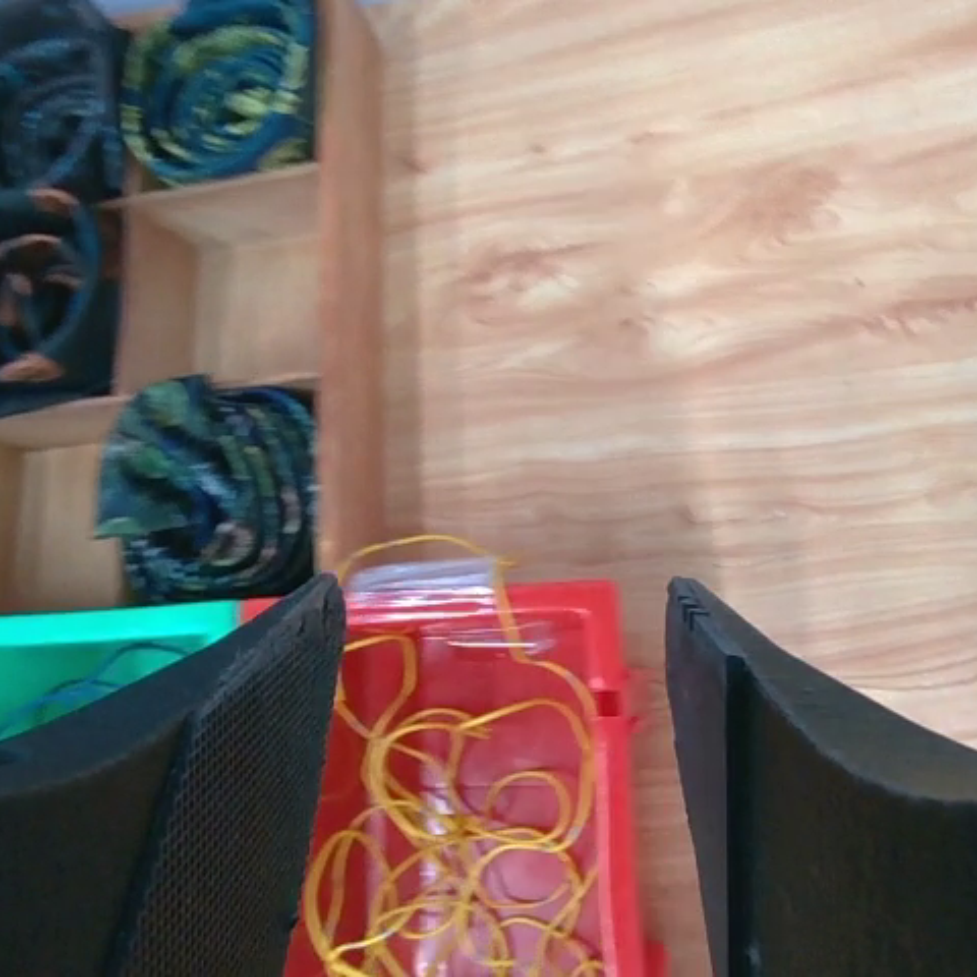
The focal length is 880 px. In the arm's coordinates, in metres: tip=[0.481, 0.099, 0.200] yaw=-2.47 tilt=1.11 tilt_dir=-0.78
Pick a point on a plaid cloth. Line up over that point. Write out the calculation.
Plaid cloth: at (216, 112)
Going straight down, the gripper lands at: (605, 635)
Offset right in the image ≈ -0.163 m
Offset up in the image ≈ 0.215 m
Image right, in the arm's axes = (cos(yaw), sin(yaw)) = (cos(-2.47), sin(-2.47)) = (-0.783, -0.622)
Image up, in the arm's axes = (-sin(yaw), cos(yaw)) = (0.622, -0.783)
Move = offset right · image right + offset up · image up = -0.163 · (-0.783, -0.622) + 0.215 · (0.622, -0.783) = (0.261, -0.067) m
New position = tip + move = (0.481, 0.099) + (0.261, -0.067) = (0.742, 0.032) m
Distance to move = √(0.261² + (-0.067)²) = 0.269 m
Already lined up (within 0.02 m)? 0.269 ≥ 0.02, so no
